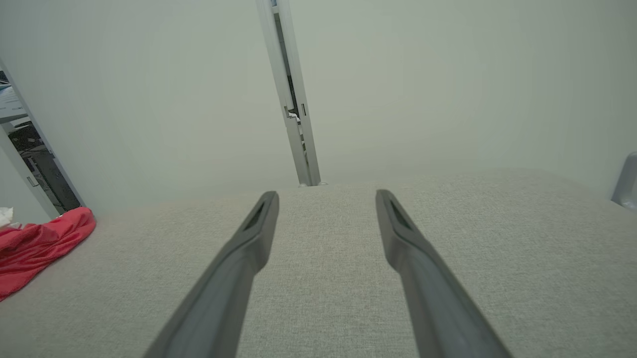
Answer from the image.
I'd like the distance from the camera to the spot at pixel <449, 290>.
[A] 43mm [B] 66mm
B
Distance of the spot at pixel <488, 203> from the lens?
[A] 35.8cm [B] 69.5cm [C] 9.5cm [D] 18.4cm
A
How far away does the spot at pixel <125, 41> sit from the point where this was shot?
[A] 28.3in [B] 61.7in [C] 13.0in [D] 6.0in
A
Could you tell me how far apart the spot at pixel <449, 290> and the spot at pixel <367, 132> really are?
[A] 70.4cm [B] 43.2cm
A
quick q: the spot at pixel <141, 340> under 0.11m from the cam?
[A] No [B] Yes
A
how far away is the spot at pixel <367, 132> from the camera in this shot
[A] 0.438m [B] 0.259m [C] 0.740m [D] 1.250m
C
